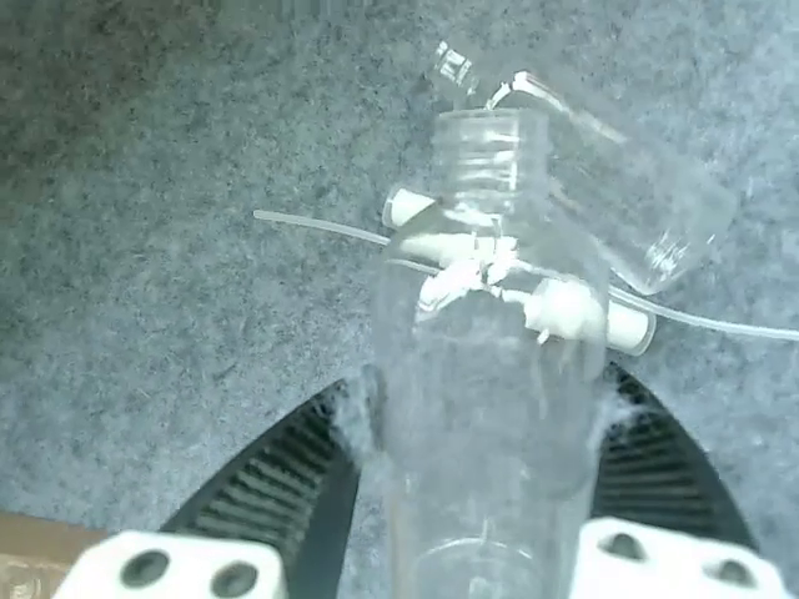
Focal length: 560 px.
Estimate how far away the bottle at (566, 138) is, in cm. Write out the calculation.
Real size ≈ 11.5 cm
Edge pixels: (474, 57), (703, 259)
Size in the image = √((703 − 474)² + (259 − 57)²) = 305 px
Depth = focal length × real size / size in the image = 560 × 11.5 / 305 = 21.1 cm
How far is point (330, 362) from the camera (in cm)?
22.9
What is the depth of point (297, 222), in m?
0.230
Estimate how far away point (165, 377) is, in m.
0.239
